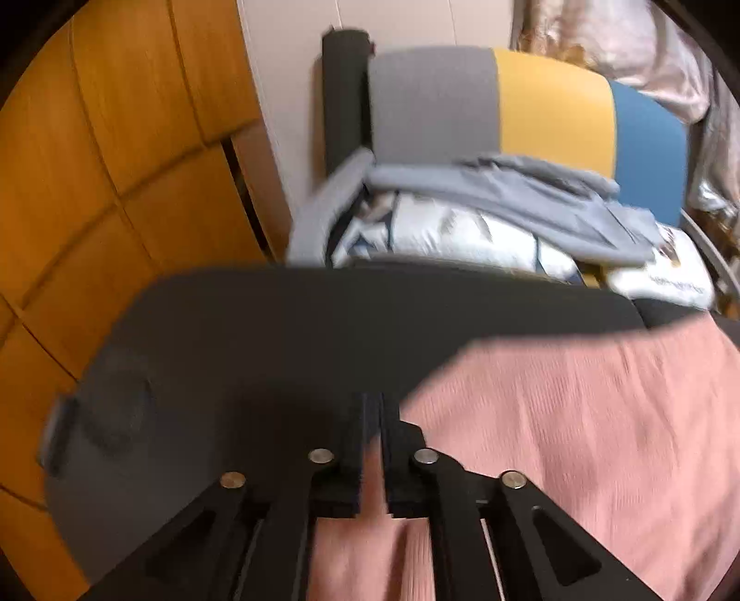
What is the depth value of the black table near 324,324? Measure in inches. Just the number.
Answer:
12.4
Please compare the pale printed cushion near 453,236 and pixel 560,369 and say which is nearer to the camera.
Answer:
pixel 560,369
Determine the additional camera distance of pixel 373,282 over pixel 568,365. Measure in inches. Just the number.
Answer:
5.3
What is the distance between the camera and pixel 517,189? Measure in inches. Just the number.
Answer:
21.8
